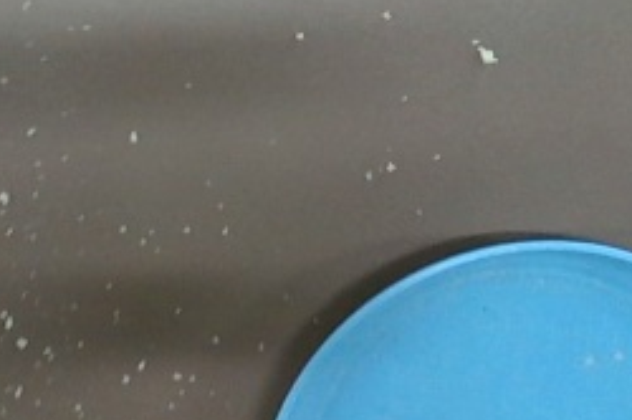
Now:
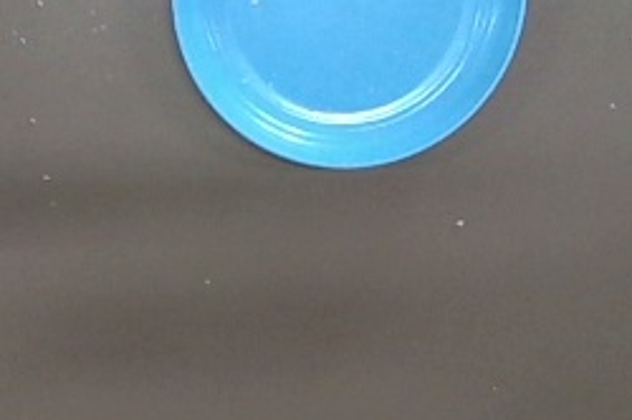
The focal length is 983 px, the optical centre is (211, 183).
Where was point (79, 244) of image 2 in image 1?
out of view
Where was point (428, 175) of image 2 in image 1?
out of view
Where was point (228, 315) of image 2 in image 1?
out of view
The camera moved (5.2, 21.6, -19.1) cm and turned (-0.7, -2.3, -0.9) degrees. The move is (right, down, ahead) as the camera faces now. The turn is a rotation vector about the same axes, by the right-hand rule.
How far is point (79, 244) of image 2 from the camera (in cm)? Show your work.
Same point in image 1: out of view, so can't triangulate
Depth: about 61.0 cm
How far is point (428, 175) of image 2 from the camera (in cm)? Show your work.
Same point in image 1: out of view, so can't triangulate
Depth: about 59.9 cm
